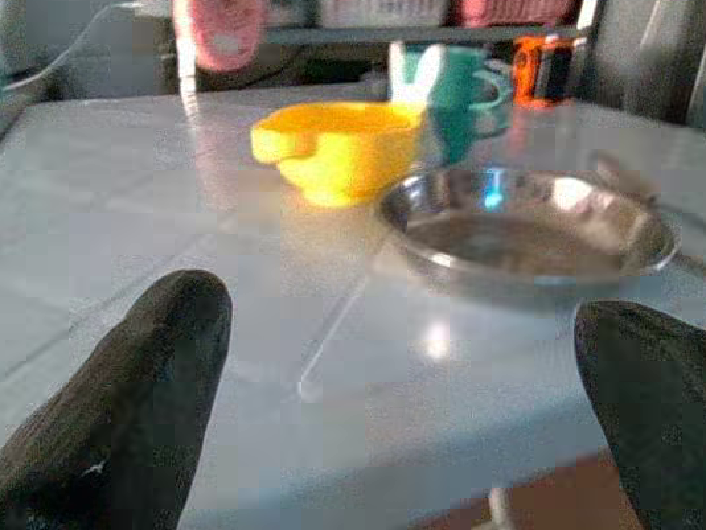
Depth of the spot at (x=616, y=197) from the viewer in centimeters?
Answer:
32.5 cm.
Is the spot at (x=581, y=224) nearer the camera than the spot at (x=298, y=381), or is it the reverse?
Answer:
The spot at (x=298, y=381) is closer.
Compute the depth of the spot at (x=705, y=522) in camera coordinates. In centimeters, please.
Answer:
Depth: 6.4 cm.
